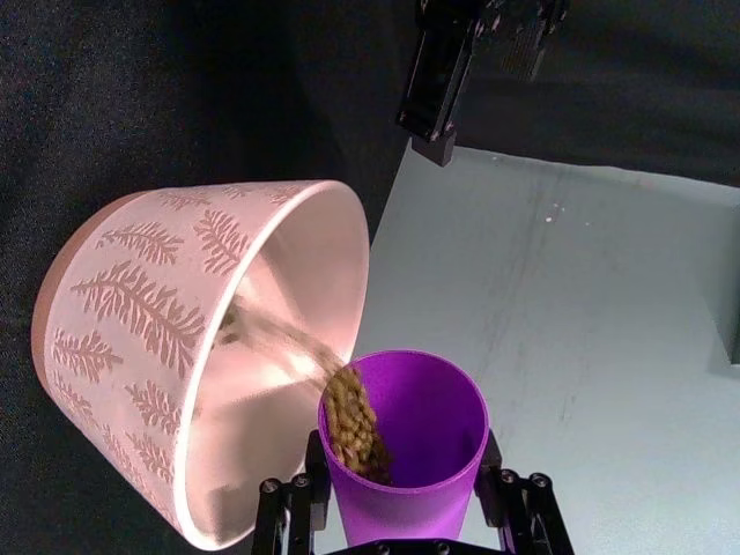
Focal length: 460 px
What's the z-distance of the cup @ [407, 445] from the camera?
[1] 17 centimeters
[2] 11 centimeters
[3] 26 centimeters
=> [1] 17 centimeters
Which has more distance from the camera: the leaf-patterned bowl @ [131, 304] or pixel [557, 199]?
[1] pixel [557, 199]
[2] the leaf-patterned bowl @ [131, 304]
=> [1] pixel [557, 199]
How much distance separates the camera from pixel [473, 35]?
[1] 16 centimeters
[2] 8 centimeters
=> [1] 16 centimeters
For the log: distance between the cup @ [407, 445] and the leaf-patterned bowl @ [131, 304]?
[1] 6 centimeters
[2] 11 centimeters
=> [2] 11 centimeters
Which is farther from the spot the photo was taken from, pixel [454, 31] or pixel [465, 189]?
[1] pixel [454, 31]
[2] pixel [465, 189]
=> [2] pixel [465, 189]
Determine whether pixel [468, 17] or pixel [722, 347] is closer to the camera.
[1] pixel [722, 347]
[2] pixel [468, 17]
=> [2] pixel [468, 17]
